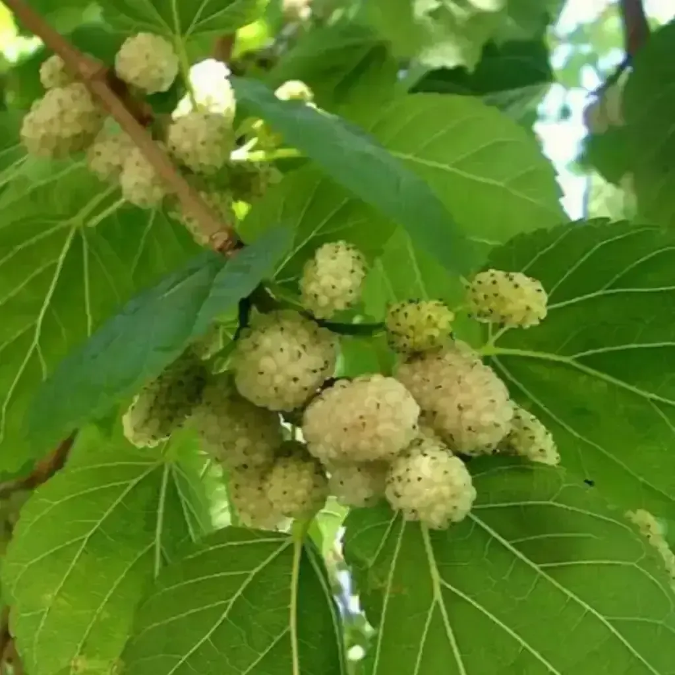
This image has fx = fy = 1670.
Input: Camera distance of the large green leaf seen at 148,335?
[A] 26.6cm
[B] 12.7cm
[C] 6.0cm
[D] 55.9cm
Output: A
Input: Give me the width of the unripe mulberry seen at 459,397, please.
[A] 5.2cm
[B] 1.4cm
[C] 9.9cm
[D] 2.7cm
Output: B
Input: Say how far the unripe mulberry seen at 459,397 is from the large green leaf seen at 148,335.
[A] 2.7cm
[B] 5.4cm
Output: B
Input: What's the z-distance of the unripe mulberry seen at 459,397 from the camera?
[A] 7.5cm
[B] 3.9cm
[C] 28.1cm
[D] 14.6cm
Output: C
